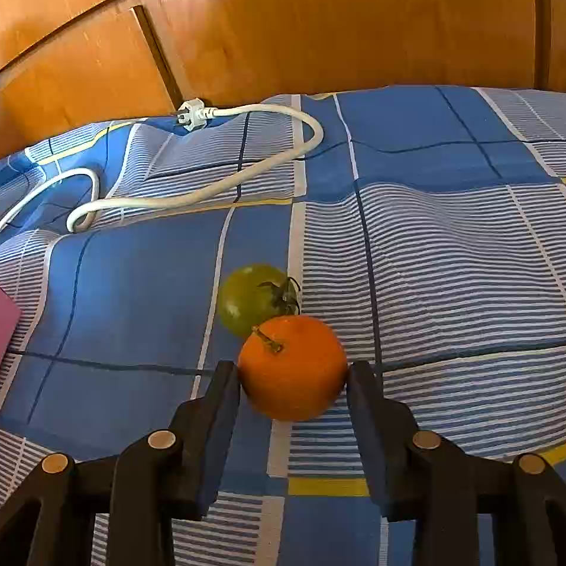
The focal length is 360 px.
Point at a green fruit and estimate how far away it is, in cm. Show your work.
Pixel: (255, 294)
Edge pixels: (218, 314), (292, 279)
Apparent size = sqrt((292 - 218)**2 + (314 - 279)**2) = 82 px
Actual size ~ 3.5 cm
Distance from the camera = focal length * actual size / apparent size = 360 * 3.5 / 82 = 15.4 cm
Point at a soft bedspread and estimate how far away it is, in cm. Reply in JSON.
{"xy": [550, 272], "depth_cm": 14.3}
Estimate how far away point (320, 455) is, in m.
0.118
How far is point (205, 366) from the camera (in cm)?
15.4
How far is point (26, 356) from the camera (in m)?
0.177
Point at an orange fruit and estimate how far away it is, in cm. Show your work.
Pixel: (291, 363)
Edge pixels: (268, 319), (316, 416)
Apparent size = sqrt((316 - 268)**2 + (416 - 319)**2) = 108 px
Actual size ~ 3.7 cm
Distance from the camera = focal length * actual size / apparent size = 360 * 3.7 / 108 = 12.3 cm
